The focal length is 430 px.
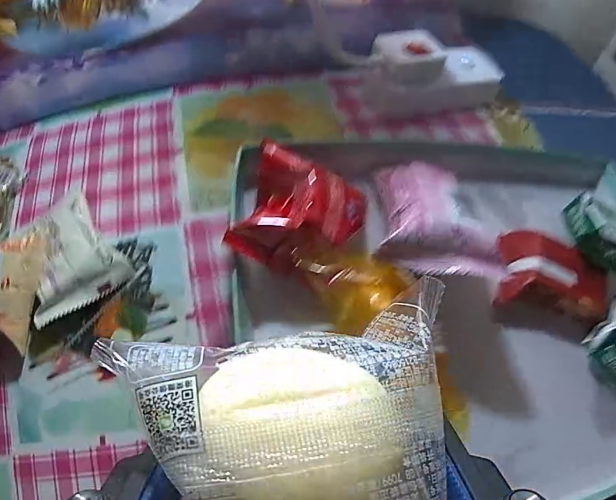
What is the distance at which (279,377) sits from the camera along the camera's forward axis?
8.9 cm

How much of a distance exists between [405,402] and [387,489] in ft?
0.07

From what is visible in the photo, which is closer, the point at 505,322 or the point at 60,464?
the point at 60,464

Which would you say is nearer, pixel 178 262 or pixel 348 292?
pixel 348 292

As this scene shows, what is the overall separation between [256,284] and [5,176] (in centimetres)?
20.3

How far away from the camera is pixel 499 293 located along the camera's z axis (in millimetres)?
241

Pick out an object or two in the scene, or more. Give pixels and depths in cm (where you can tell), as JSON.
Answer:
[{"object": "tabletop", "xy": [93, 192], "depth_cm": 26.8}, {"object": "white power strip", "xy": [435, 69], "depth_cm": 29.5}, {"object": "clear-wrapped pale bun", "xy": [303, 427]}]

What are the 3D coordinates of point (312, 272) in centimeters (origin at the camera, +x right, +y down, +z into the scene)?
(0.2, 1.1, 20.7)

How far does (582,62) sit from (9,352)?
2.124ft

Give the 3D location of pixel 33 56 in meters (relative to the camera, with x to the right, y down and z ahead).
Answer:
(-0.214, -0.163, 0.265)

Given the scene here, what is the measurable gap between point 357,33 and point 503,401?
0.975 feet

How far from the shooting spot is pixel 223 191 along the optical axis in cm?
27.4

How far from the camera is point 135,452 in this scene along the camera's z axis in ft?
0.62

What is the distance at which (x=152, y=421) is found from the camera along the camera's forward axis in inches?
3.23

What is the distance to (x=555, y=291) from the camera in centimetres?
22.2

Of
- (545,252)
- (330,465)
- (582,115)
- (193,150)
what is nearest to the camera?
(330,465)

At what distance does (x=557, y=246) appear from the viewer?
23.7cm

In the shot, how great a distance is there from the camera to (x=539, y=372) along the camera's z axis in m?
0.22
